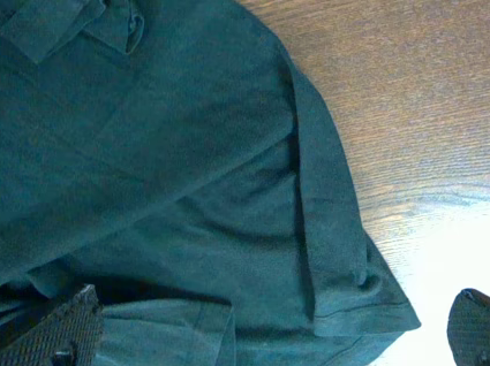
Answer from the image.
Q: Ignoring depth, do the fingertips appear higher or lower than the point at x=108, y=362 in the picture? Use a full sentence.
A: In the picture, the fingertips appear higher than the point at x=108, y=362.
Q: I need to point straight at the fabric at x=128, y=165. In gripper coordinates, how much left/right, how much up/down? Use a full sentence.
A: Aligning the claw with the fabric at x=128, y=165 in gripper coordinates takes 0.128 metres to the left and 0.060 metres down.
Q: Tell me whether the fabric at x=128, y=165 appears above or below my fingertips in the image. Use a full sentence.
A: In the image, the fabric at x=128, y=165 is above the fingertips.
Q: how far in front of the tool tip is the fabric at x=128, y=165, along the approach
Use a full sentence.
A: Counting only the direction the gripper points, the fabric at x=128, y=165 is ahead of the jaw tips by 0.222 metres.
